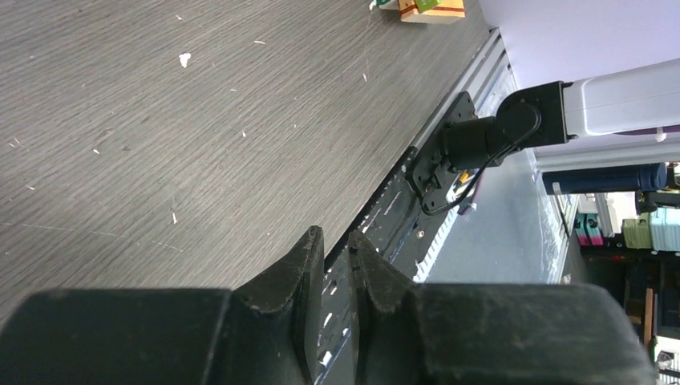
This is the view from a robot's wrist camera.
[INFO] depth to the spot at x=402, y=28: 0.409 meters
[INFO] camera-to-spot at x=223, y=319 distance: 0.034 meters
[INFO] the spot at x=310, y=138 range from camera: 0.304 meters
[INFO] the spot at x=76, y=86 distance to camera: 0.188 meters
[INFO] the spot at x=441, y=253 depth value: 0.443 meters
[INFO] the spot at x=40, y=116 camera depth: 0.177 meters
